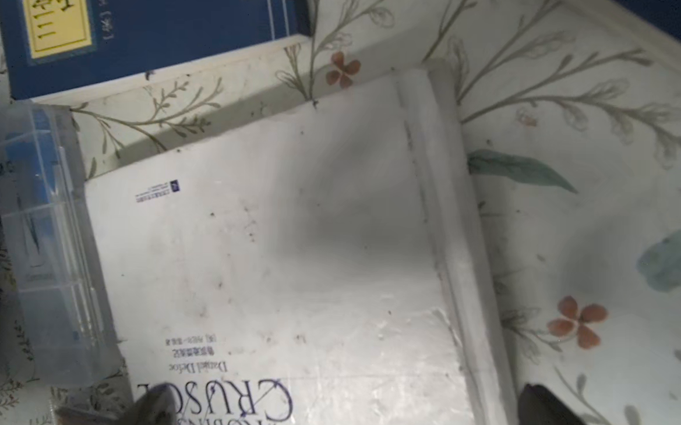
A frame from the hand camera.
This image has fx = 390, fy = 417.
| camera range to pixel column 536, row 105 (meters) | 0.11 |
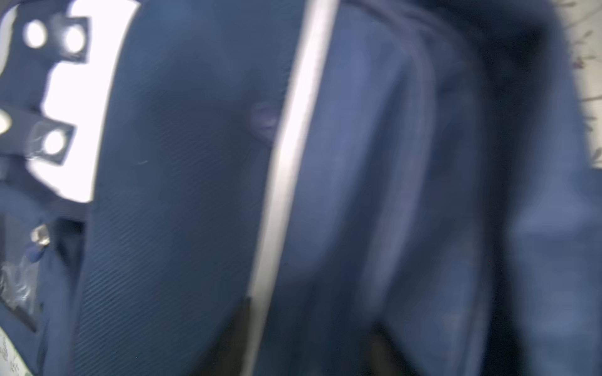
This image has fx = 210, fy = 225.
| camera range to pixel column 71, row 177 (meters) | 0.12 |
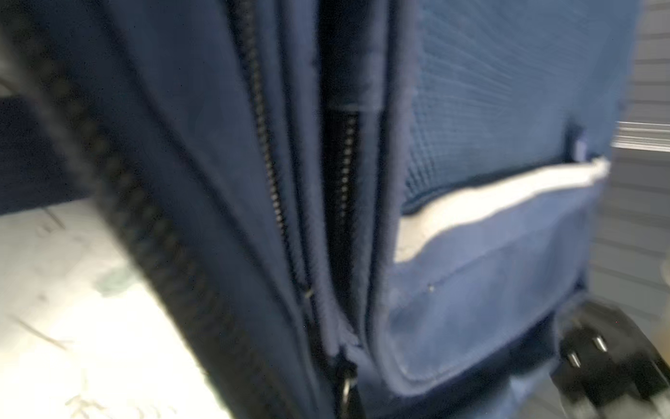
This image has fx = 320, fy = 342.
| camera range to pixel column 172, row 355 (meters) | 0.13 |
